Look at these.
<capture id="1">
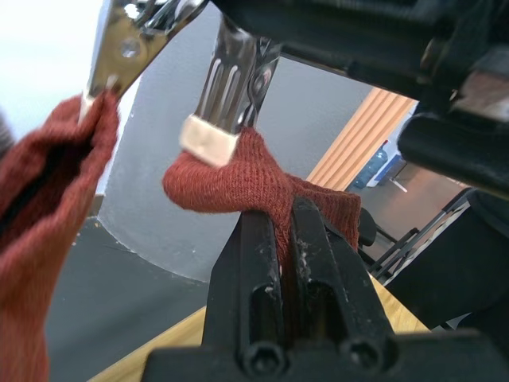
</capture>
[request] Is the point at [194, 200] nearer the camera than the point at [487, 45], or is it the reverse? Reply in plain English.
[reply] Comparing the point at [194, 200] with the point at [487, 45], the nearer to the camera is the point at [487, 45].
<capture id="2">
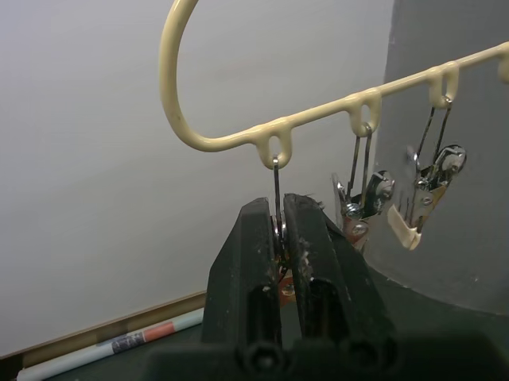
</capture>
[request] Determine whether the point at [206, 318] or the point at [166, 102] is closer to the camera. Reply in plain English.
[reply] Of the point at [206, 318] and the point at [166, 102], the camera is closer to the point at [206, 318].
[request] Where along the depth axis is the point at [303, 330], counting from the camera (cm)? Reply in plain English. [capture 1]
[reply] The distance from the camera to the point at [303, 330] is 6.1 cm.
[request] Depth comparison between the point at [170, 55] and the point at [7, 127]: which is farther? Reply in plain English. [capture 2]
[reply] Of the point at [170, 55] and the point at [7, 127], the more distant from the viewpoint is the point at [7, 127].
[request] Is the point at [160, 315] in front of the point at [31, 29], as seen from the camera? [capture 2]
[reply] no
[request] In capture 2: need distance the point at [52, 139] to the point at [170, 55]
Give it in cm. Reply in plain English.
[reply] The distance of the point at [52, 139] from the point at [170, 55] is about 71.8 cm.
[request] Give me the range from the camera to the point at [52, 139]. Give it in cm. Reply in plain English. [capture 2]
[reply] The estimated depth of the point at [52, 139] from the camera is 66.9 cm.
